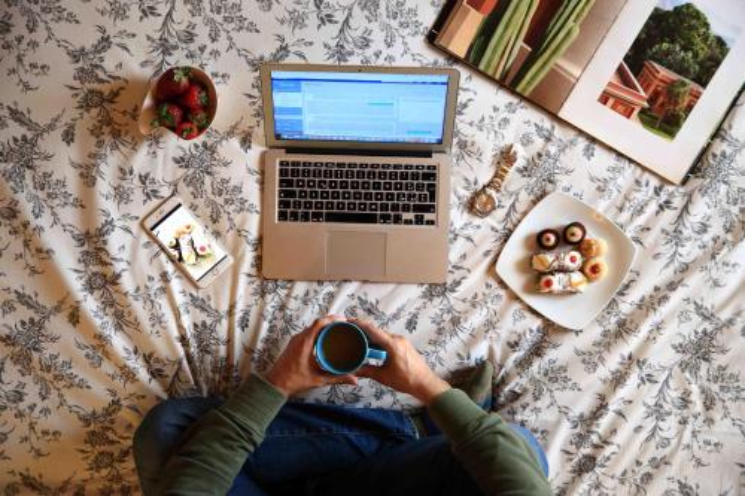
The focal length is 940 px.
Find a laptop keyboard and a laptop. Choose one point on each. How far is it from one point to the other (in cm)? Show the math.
Laptop keyboard: pixel (356, 192), depth ~ 162.3 cm
Laptop: pixel (356, 172), depth ~ 162.1 cm
Offset in the image plane ~ 3.6 cm
Depth offset = 162.3 - 162.1 = 0.2 cm
Straight-line distance = sqrt(offset in the image plane**2 + depth offset**2) = sqrt(3.6**2 + 0.2**2) = 3.6 cm
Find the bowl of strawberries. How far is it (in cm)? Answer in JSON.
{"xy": [181, 103], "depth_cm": 160.6}
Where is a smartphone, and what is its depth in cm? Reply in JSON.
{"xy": [186, 242], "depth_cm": 161.3}
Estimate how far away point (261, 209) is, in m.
1.637
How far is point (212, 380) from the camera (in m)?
1.632
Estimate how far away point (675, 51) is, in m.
1.651
